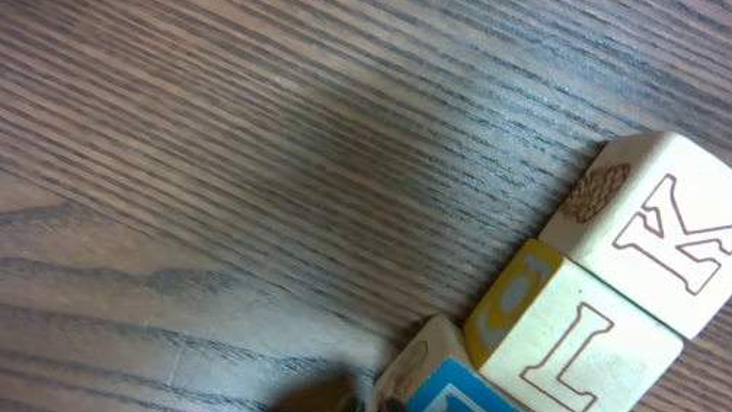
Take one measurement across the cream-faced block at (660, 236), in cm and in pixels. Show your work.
Actual size ≈ 3.0 cm
Edge pixels: (621, 292), (715, 158)
Apparent size = √((715 - 621)² + (292 - 158)²) = 164 px
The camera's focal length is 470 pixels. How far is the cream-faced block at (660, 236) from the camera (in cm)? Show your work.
Depth = focal length × actual size / apparent size = 470 × 3.0 / 164 = 8.6 cm
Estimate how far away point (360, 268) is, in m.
0.126
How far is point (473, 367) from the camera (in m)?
0.101
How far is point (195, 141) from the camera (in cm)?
12.3
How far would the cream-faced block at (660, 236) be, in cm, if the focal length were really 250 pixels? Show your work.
Depth = focal length × actual size / apparent size = 250 × 3.0 / 164 = 4.6 cm
